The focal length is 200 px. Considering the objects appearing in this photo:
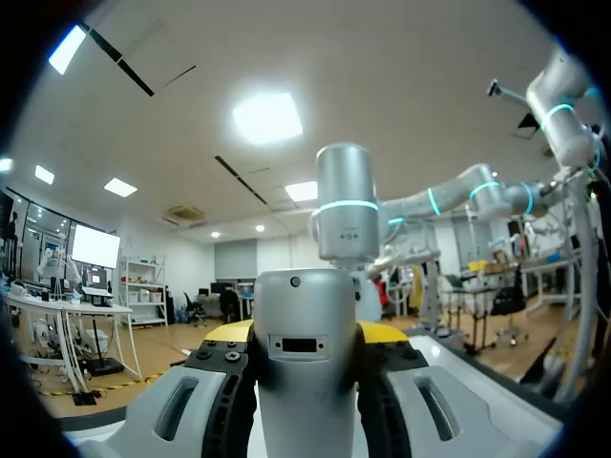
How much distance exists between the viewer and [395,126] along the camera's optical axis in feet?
6.528

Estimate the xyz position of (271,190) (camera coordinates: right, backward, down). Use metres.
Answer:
(-0.670, -3.409, -0.794)

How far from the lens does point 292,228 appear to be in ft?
16.945

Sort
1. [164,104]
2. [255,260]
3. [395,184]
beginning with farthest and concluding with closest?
1. [255,260]
2. [395,184]
3. [164,104]

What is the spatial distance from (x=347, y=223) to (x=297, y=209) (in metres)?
4.024

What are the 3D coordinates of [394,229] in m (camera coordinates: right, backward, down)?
(0.310, -0.698, -0.024)

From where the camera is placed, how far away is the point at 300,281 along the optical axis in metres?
0.080

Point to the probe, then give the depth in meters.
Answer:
[305, 372], 0.069 meters

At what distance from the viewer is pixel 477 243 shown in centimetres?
354.5

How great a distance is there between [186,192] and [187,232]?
2.062 metres

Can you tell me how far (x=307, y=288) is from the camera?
7.9 cm

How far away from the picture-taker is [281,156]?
8.224 ft

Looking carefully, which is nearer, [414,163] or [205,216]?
[414,163]

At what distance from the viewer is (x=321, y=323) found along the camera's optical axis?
76 mm

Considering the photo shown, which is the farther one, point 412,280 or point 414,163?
point 412,280

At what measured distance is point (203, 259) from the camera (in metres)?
5.448

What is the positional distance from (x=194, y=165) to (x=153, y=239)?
2.903m

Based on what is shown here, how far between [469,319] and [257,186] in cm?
419.3
